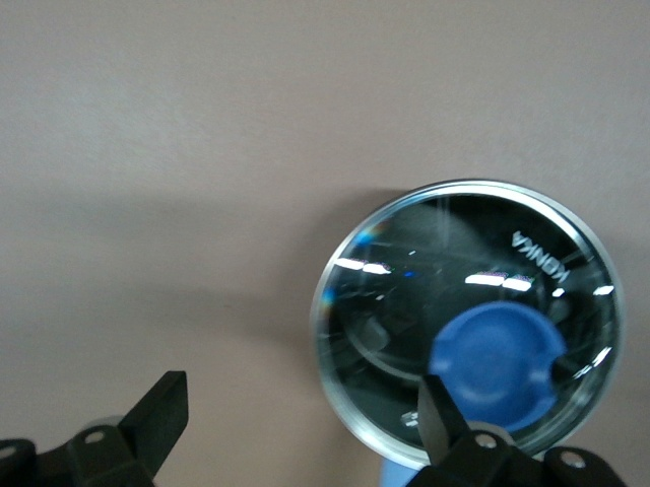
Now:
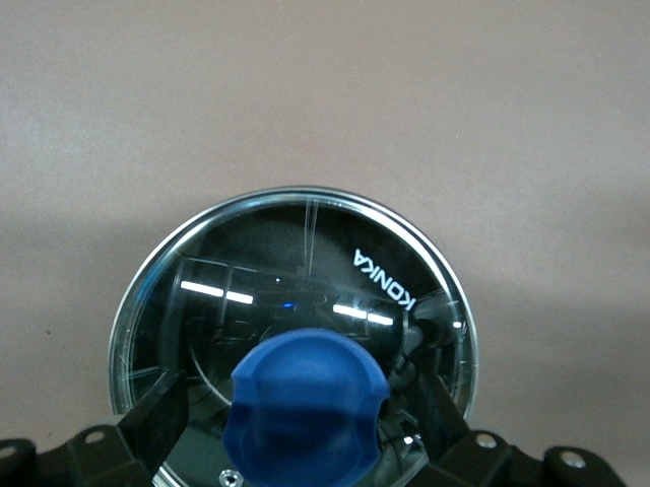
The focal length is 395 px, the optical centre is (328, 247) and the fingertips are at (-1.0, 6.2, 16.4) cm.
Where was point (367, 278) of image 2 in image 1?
[522, 257]
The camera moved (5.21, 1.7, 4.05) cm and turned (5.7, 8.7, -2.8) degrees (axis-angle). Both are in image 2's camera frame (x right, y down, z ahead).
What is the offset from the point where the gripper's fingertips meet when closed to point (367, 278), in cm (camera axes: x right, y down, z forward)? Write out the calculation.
In image 1: (522, 257)
Lens distortion: small
Corrected for the turn = (522, 257) rotated by (-5.7, -8.7, 2.8) degrees = (452, 302)
Parallax in x = 452 - 367 = 85 px
Pixels from centre = 452 - 328 = 124 px
Depth = (focal length * move right - pixels from centre * move ahead) / parallax = (395 * 5.21 - 124 * 4.05) / 85 = (2057.95 - 502.2) / 85 = 1555.75 / 85 = 18.3 cm
Right of the camera = (x - centre x) * depth / focal length = (367 - 328) * 18.3 / 395 = 1.8 cm
Down from the camera = (y - centre y) * depth / focal length = (278 - 247) * 18.3 / 395 = 1.4 cm
From the fingertips = (right, down, depth) - fingertips = (1.8, 1.4, 18.3) - (-1.0, 6.2, 16.4) = (2.8, -4.8, 1.9) cm
Is that point where the fingertips would close? no
